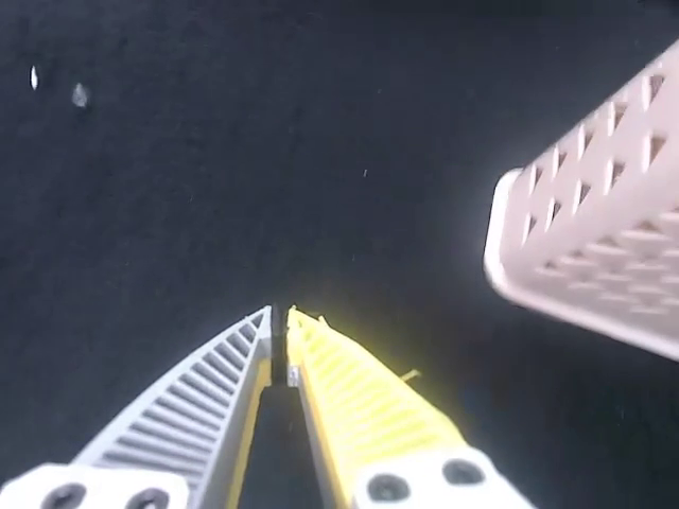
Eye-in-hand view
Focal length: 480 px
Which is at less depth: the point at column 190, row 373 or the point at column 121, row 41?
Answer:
The closer one is the point at column 190, row 373.
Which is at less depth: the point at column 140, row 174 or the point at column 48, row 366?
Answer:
The closer one is the point at column 48, row 366.
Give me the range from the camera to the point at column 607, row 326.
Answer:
230 mm.
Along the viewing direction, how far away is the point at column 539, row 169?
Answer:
Depth: 222 mm.
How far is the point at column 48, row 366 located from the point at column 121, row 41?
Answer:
roughly 144 mm
